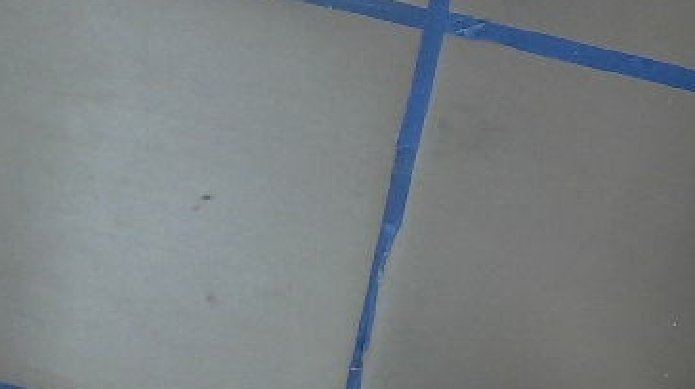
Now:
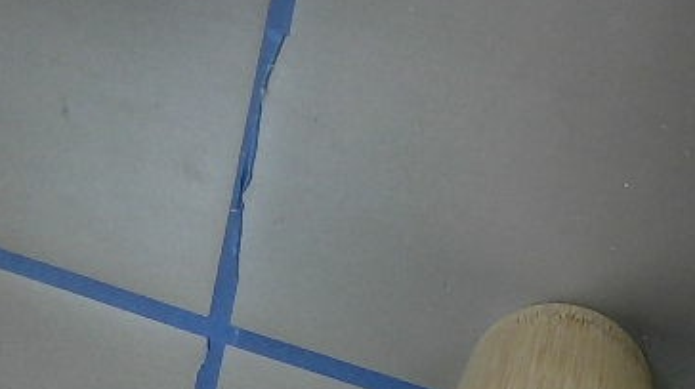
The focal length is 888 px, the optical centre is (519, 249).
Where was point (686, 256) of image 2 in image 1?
out of view
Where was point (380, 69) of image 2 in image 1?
[475, 249]
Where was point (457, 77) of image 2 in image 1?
[536, 251]
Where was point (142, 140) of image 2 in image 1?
[275, 318]
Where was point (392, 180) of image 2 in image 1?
[486, 335]
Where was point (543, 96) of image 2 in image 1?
[605, 261]
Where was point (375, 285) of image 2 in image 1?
out of view
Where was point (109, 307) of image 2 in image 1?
out of view
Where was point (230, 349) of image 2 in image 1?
out of view
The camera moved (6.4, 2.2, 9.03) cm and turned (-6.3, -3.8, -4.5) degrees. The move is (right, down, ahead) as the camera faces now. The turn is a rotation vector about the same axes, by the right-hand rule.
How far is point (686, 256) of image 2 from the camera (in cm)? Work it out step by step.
Match in image 1: out of view, so can't triangulate
Estimated depth ≈ 35.7 cm
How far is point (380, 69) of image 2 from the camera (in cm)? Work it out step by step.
Match in image 1: (475, 249)
Lens distortion: small
Corrected for the turn = (475, 249) rotated by (6.3, 3.8, 4.5) degrees = (538, 150)
Parallax in x = 538 - 380 = 158 px
Pixels from centre = 538 - 519 = 19 px
Depth = (focal length * move right - pixels from centre * move ahead) / parallax = (888 * 6.4 - 19 * 9.03) / 158 = (5683.2 - 171.57) / 158 = 5511.63 / 158 = 34.9 cm
